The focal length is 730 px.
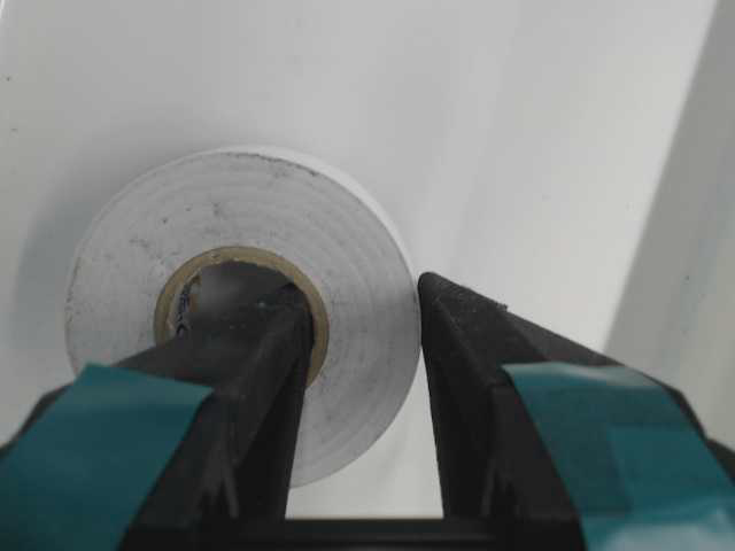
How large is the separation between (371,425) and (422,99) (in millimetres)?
76

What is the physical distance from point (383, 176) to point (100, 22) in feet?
0.244

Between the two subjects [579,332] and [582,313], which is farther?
[582,313]

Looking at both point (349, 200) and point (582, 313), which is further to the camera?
point (582, 313)

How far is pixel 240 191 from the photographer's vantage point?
13.4 cm

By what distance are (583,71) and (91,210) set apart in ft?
0.395

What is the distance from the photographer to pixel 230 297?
155mm

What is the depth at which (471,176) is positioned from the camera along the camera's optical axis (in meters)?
0.173

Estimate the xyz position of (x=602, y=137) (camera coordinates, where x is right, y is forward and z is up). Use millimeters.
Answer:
(58, 172, 31)

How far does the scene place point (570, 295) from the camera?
177 mm

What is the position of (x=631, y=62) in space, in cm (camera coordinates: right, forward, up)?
(6.4, 17.0, 4.8)

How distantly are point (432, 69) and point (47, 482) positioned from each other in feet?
0.402

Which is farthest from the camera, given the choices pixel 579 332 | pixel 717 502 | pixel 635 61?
pixel 635 61

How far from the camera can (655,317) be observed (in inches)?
6.99

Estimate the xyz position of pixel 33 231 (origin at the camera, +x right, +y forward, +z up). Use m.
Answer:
(-0.077, 0.174, 0.009)

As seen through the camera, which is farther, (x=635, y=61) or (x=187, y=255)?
(x=635, y=61)

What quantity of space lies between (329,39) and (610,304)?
92mm

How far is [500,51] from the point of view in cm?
17.0

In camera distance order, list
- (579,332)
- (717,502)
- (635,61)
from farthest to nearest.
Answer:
(635,61) → (579,332) → (717,502)

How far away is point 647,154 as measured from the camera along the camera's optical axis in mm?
173

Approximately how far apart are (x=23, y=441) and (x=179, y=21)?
0.111 meters

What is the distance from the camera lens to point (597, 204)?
0.571ft

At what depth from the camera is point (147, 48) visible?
16.9 centimetres
